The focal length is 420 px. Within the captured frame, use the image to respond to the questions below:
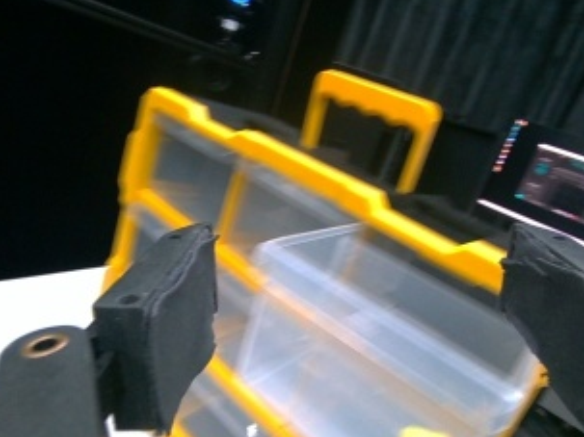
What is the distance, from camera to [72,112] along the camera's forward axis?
3.805ft

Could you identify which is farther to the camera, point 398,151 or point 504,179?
point 398,151

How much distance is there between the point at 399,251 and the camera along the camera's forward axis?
252 mm

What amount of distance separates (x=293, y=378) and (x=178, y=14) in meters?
1.286

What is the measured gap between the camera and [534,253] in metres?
0.085

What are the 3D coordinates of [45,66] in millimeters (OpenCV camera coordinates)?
(-608, -377, 1080)

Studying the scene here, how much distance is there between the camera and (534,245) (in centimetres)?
8.5

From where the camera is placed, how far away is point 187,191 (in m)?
0.389

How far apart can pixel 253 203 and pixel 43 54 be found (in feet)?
3.317

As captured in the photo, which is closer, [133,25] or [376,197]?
[376,197]

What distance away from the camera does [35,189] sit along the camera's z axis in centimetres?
117.4

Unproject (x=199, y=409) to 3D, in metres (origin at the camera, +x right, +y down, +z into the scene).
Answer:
(-0.083, 0.173, 0.385)

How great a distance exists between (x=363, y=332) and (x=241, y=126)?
273 millimetres

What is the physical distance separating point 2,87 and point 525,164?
1.603 metres

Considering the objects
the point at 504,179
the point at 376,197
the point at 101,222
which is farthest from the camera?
the point at 504,179

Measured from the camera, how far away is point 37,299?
21.81 inches

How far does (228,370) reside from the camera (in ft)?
1.170

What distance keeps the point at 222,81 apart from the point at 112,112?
37.9cm

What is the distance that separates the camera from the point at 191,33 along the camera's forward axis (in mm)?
1293

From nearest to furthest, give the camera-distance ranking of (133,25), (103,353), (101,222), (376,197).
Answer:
(103,353), (376,197), (133,25), (101,222)

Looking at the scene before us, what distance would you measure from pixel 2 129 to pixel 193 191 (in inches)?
36.91

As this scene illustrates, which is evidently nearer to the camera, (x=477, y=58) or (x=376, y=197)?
(x=376, y=197)

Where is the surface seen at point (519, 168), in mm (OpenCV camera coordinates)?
(843, -186, 1490)
